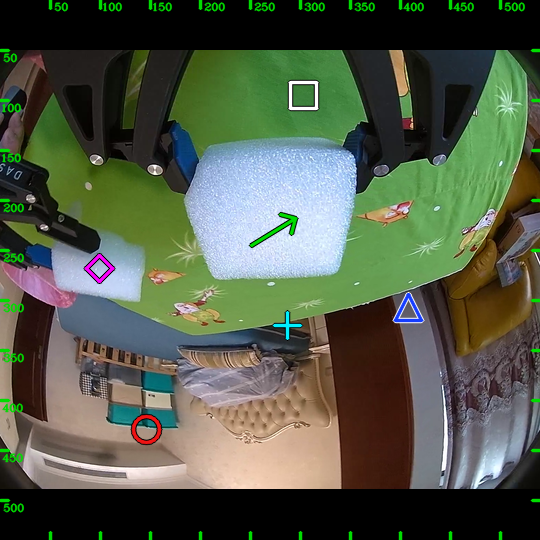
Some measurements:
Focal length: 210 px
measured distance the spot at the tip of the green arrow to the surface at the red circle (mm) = 4717
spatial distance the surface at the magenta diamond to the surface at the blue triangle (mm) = 1636
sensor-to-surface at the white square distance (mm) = 113
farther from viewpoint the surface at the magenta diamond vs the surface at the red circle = surface at the red circle
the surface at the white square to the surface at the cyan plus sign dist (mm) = 1693
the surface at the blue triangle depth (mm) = 1284
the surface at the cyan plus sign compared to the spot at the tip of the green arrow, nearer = spot at the tip of the green arrow
